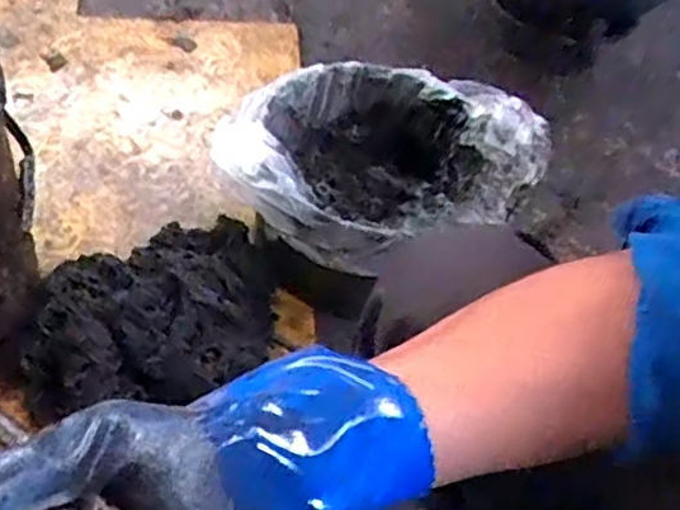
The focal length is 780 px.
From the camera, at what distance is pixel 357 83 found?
1.087 m

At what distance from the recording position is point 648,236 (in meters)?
0.389

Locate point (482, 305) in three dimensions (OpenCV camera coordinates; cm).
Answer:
(7.2, 2.5, 39.5)

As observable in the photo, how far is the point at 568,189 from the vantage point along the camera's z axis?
1165 mm

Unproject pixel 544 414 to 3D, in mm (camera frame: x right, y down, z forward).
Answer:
(96, 74, 368)

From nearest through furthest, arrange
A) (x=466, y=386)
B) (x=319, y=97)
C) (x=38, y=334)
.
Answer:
(x=466, y=386)
(x=38, y=334)
(x=319, y=97)

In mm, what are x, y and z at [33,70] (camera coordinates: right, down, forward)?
(-481, -290, 1220)

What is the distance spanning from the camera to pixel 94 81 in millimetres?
1241

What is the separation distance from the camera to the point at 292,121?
42.20 inches

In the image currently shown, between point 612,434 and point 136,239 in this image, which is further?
point 136,239

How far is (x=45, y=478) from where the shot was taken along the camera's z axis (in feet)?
0.945

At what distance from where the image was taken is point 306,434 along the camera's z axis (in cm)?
34.6

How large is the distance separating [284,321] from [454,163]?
1.005ft

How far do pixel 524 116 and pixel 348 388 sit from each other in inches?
27.58

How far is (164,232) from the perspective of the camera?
991 mm

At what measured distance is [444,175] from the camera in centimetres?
106.0

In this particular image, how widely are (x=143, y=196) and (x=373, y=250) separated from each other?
40.8 centimetres

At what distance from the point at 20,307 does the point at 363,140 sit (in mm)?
509

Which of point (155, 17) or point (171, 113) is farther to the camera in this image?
point (155, 17)

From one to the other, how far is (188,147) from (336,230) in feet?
1.346

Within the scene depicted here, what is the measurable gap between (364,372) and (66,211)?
812 mm

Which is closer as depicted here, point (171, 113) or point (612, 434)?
point (612, 434)

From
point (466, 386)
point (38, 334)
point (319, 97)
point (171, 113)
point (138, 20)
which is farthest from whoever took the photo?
point (138, 20)
